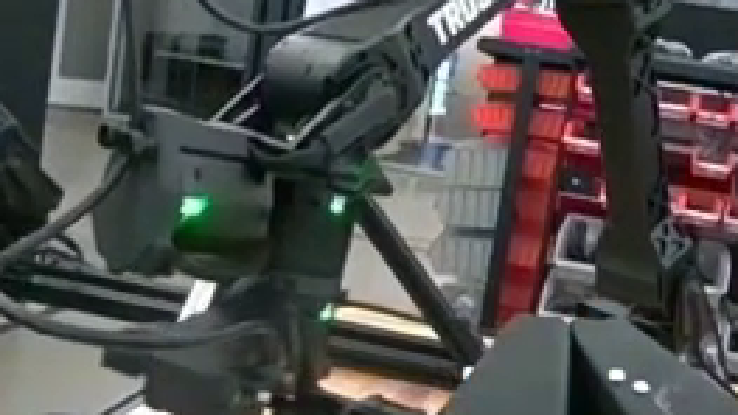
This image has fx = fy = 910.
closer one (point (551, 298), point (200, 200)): point (200, 200)
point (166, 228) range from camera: 42.6 cm
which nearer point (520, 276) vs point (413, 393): point (413, 393)
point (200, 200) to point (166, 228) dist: 2.0 cm
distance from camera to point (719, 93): 208.3 cm
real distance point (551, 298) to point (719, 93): 67.1 cm
